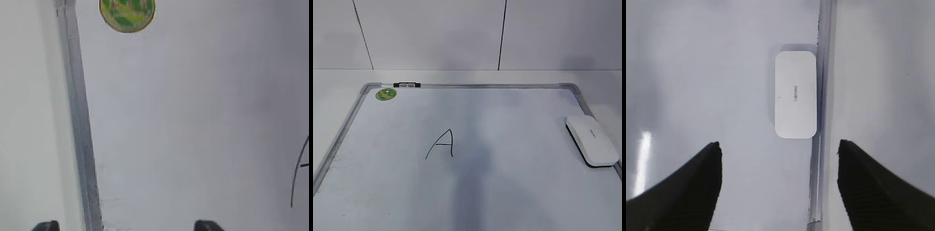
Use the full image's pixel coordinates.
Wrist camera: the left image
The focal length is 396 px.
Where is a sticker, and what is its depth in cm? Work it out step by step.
Location: (127, 2)
Edges: (99, 5), (155, 5)
Span in the image = 155 - 99 = 56 px
Real span ~ 5.4 cm
Distance from the camera = focal length * real span / span in the image = 396 * 5.4 / 56 = 38.2 cm
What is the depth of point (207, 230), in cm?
10.8
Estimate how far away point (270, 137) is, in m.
0.393
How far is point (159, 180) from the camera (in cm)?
37.6
